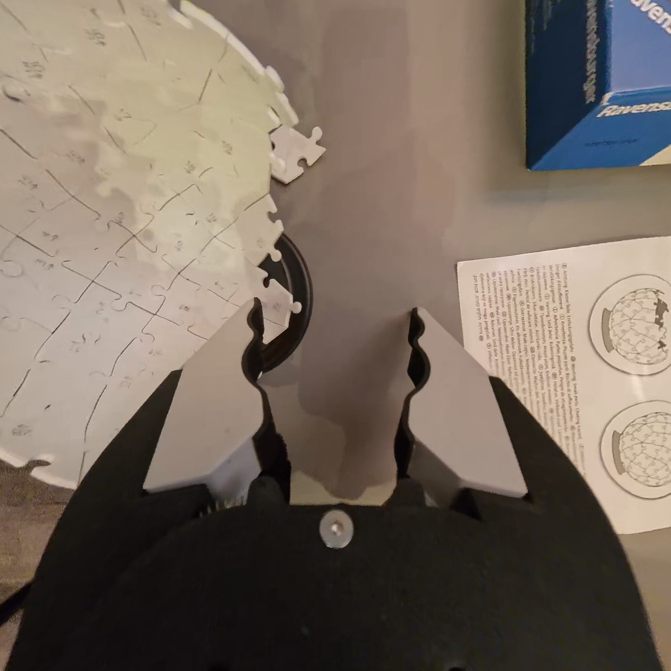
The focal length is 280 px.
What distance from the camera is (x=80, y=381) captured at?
0.107 metres

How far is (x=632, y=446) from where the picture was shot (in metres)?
0.147

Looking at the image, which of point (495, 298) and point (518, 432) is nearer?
point (518, 432)

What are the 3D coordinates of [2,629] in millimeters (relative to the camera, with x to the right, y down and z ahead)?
(-1198, 1057, 1013)

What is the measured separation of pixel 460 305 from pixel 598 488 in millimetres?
121

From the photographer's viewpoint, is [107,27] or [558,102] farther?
[558,102]

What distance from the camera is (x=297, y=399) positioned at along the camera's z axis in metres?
0.158

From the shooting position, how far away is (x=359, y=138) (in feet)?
0.494

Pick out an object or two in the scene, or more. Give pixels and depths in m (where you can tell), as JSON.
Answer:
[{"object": "instruction sheet", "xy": [562, 363], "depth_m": 0.148}, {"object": "black ring stand", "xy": [303, 283]}, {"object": "puzzle ball", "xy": [127, 181], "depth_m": 0.114}, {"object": "blue puzzle box", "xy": [599, 91], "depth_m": 0.101}]

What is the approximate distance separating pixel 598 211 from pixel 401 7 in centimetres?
14.7

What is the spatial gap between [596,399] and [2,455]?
0.245 meters

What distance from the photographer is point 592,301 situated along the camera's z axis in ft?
0.477

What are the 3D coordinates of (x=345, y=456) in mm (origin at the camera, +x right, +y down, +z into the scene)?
(6, 68, 157)

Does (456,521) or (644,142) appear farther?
(644,142)

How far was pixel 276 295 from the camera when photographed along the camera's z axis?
0.151 metres

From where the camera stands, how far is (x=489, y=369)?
0.151 m

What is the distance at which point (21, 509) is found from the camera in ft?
3.011

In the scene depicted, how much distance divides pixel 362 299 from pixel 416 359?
0.060 m
